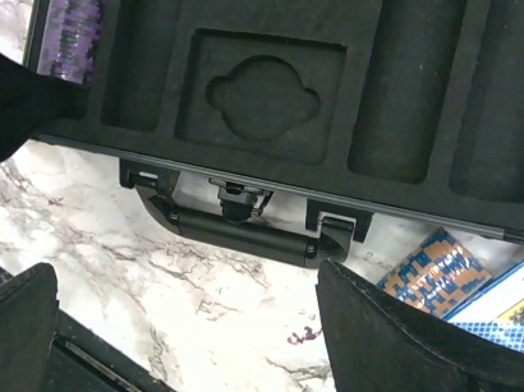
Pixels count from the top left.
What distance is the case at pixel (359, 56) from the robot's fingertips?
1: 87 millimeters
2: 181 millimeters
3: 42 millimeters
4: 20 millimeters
2
